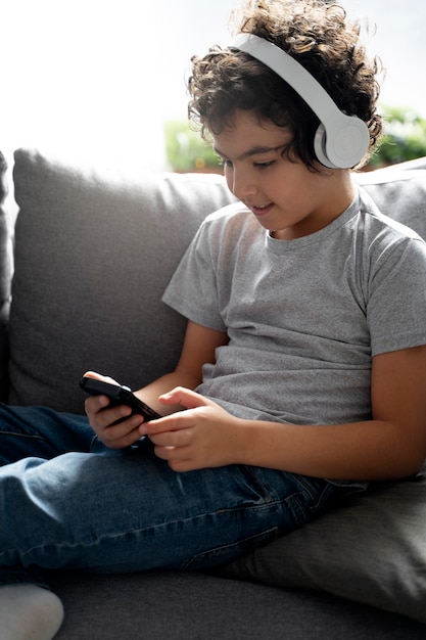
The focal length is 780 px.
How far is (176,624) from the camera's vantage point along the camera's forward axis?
988 mm

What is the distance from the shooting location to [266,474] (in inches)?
44.3

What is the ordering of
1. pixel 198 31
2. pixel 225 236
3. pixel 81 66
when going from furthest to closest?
1. pixel 198 31
2. pixel 81 66
3. pixel 225 236

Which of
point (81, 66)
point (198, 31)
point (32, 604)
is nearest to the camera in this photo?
point (32, 604)

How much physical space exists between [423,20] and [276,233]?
191 centimetres

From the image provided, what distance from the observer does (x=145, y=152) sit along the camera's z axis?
2.56 m

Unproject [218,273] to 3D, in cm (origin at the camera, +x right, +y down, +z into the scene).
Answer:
(1, -8, 136)

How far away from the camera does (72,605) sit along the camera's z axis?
1.02 m

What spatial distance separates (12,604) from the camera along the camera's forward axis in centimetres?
96

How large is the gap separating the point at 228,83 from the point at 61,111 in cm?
133

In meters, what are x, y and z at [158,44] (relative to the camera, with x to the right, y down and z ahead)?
(-0.20, -1.02, 2.89)

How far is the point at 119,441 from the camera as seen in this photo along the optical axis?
1.12 metres

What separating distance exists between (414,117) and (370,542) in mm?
2286

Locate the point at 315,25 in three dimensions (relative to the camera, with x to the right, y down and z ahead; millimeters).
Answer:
(157, -452, 1193)

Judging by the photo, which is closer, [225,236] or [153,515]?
[153,515]

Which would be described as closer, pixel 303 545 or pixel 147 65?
pixel 303 545

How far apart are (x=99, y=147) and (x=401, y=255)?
155 cm

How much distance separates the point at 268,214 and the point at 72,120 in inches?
54.2

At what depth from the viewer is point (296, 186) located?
3.86ft

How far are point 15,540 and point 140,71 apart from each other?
1.80m

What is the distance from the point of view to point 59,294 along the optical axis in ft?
4.66

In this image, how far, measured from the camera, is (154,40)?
2.54 metres

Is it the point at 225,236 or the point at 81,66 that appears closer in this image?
the point at 225,236
